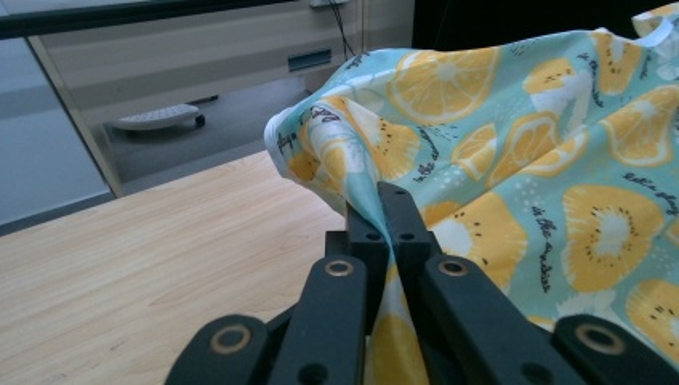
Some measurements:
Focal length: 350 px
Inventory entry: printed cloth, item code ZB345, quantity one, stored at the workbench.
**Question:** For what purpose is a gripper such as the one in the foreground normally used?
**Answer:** Grasping and holding objects

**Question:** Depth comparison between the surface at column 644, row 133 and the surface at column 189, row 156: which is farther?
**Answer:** the surface at column 189, row 156

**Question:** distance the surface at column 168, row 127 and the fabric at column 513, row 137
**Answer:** 1.874 meters

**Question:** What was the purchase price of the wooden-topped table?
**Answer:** The photo cannot show its price.

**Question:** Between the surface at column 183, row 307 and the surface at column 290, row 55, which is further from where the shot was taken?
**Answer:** the surface at column 290, row 55

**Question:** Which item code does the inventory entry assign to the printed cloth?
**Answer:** ZB345

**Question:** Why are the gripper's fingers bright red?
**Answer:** The gripper's fingers are not red; they are black.

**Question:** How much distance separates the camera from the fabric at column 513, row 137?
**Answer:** 0.178 meters

